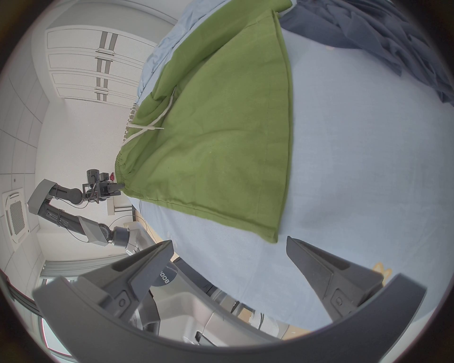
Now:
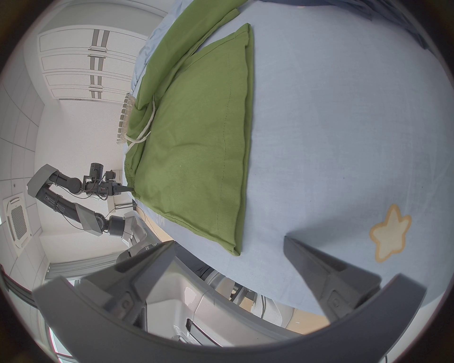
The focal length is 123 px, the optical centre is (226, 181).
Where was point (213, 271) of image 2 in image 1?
[216, 289]
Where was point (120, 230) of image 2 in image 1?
[125, 241]
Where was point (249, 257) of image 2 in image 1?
[257, 287]
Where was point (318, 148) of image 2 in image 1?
[323, 219]
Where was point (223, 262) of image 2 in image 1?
[234, 288]
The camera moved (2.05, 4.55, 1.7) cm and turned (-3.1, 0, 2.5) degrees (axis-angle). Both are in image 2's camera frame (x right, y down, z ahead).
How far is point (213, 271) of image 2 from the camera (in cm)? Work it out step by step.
Match in image 1: (216, 289)
Lens distortion: too large to triangulate
Estimated depth ≈ 23.8 cm
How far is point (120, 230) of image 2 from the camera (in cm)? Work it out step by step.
Match in image 1: (125, 241)
Lens distortion: too large to triangulate
Estimated depth ≈ 37.8 cm
